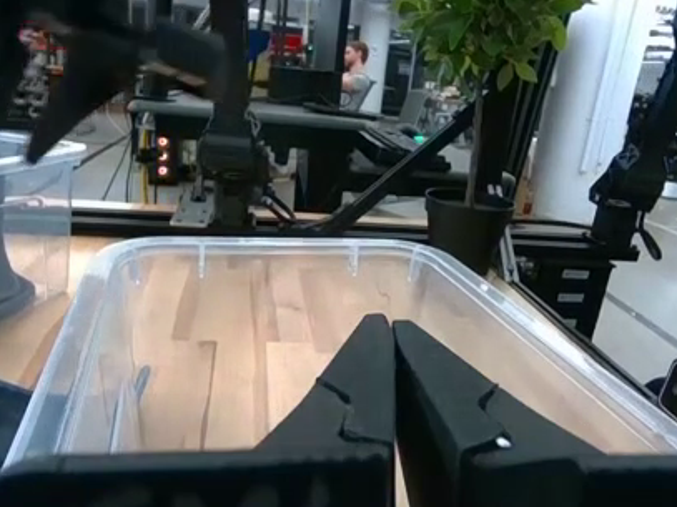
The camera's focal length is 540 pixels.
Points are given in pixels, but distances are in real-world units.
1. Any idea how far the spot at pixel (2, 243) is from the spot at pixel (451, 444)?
~53.5 cm
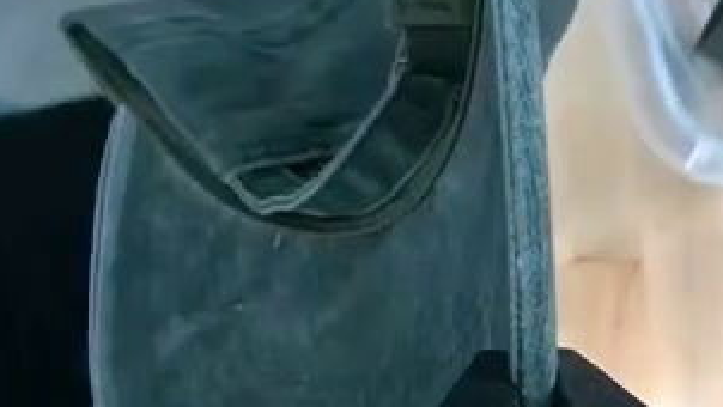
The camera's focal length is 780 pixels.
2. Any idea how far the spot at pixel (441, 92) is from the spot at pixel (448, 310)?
~4.6 cm
